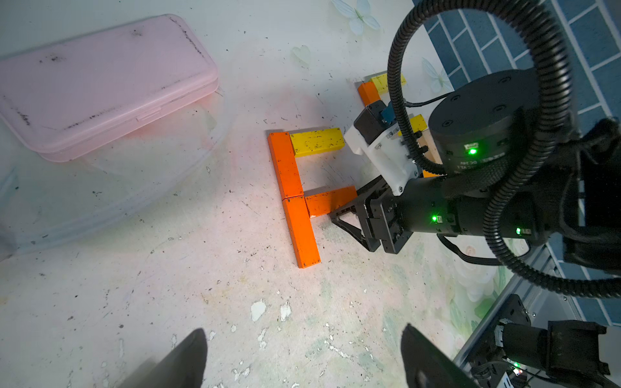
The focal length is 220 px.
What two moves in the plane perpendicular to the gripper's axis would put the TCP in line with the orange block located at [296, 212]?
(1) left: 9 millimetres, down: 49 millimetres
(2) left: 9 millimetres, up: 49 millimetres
1
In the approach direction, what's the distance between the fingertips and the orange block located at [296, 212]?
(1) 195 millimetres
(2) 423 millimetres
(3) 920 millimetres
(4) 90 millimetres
1
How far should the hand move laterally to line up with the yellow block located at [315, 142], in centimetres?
Right: 1.9 centimetres
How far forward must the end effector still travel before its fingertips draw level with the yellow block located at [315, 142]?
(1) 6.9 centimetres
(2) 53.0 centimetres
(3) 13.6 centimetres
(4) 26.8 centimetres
4
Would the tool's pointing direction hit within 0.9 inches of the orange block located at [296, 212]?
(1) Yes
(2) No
2
